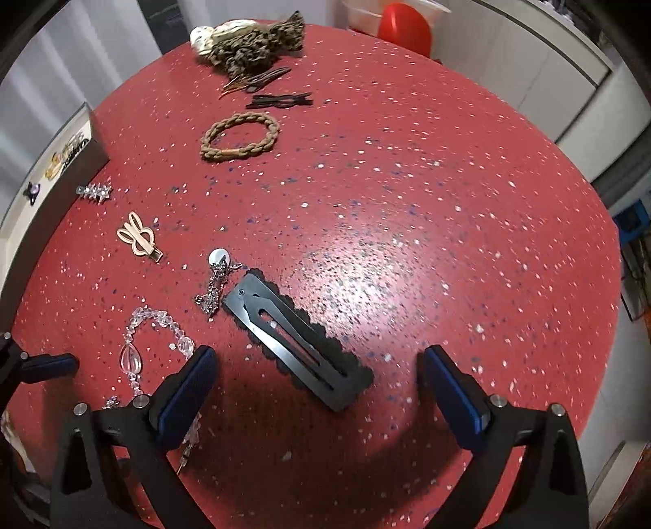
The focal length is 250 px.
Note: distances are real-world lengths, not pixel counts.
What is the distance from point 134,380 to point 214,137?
0.178m

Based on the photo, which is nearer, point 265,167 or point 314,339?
point 314,339

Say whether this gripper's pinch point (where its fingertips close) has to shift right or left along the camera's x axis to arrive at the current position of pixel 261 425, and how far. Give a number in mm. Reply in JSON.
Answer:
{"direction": "left", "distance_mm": 30}

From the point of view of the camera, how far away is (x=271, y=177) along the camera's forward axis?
14.6 centimetres

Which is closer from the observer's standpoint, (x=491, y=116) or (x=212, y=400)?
(x=212, y=400)

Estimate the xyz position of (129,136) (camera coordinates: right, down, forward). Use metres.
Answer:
(-0.195, -0.145, 0.172)

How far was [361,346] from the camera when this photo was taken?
0.387ft

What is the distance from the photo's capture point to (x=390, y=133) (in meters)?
0.156

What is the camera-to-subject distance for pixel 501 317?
11.9 cm

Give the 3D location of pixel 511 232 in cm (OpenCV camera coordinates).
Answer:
(13.3, -3.1, 13.4)

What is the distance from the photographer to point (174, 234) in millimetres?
137

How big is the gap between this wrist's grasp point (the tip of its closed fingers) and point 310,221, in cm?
6.8

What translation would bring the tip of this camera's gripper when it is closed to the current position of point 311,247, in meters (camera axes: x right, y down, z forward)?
(-0.005, -0.052, 0.003)

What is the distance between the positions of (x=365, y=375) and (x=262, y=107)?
0.204 metres

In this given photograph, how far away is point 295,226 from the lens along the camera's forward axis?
13.6 cm

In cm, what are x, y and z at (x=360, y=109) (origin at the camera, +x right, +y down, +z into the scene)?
(3.3, -13.2, 16.4)

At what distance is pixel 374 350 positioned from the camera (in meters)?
0.117

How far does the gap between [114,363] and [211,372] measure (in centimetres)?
8.4

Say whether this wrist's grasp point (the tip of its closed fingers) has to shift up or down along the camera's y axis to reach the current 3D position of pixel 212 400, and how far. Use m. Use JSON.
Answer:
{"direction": "down", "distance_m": 0.028}

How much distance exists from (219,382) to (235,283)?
0.053 meters

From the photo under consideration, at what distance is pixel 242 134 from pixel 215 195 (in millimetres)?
57

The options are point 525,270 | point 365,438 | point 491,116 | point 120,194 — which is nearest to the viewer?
point 365,438

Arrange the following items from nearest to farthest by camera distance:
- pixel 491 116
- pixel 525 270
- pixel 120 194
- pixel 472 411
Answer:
pixel 472 411
pixel 525 270
pixel 120 194
pixel 491 116

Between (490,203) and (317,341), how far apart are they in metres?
0.148

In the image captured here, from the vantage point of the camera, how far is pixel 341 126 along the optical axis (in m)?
0.158

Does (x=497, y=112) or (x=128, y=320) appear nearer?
(x=128, y=320)

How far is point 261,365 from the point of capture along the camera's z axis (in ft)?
0.382
